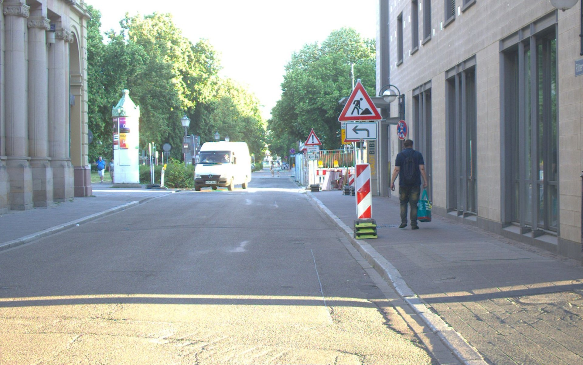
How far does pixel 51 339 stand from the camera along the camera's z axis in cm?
913

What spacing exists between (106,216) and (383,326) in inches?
776

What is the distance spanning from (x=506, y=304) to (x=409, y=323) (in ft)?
4.29

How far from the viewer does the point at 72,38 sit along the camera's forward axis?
35.5 m

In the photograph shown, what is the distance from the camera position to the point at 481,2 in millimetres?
21751

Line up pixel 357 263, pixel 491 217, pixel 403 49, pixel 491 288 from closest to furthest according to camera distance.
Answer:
pixel 491 288
pixel 357 263
pixel 491 217
pixel 403 49

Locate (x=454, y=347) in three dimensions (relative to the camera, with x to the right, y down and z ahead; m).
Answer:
(1.39, 1.40, 8.75)

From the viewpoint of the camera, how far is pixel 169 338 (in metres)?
9.10

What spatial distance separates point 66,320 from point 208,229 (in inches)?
506

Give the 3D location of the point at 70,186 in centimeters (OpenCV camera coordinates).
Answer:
(-747, 27, 3552)

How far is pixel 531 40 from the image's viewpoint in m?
16.8

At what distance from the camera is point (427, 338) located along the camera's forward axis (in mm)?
9297

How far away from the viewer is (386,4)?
4079cm

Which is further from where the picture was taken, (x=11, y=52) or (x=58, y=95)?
(x=58, y=95)

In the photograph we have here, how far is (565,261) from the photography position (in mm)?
14019

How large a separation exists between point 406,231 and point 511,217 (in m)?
3.39

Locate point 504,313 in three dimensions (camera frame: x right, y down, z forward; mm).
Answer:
(2139, 1325, 10338)

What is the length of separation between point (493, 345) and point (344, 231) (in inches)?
580

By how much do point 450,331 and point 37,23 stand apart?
25704mm

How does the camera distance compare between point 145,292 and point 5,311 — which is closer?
point 5,311

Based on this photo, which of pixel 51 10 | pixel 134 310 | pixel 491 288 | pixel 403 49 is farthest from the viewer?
pixel 403 49

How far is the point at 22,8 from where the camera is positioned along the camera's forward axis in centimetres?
2982
